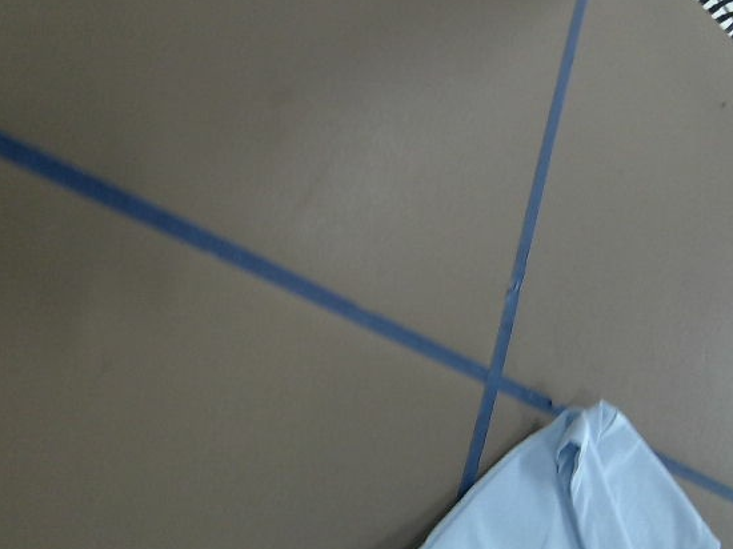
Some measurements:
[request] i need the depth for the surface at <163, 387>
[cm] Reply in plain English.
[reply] From the lens, the surface at <163, 387> is about 24.8 centimetres away.
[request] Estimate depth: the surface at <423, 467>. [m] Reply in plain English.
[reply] Measured from the camera, the surface at <423, 467> is 0.316 metres away.
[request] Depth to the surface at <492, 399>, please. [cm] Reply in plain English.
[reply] The distance between the lens and the surface at <492, 399> is 34.7 centimetres.
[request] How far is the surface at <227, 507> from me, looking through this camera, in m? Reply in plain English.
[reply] Seen from the camera, the surface at <227, 507> lies at a depth of 0.262 metres.
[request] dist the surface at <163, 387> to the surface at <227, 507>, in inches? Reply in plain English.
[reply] The Euclidean distance from the surface at <163, 387> to the surface at <227, 507> measures 2.3 inches.
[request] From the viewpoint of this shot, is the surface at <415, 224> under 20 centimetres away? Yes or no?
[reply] No.
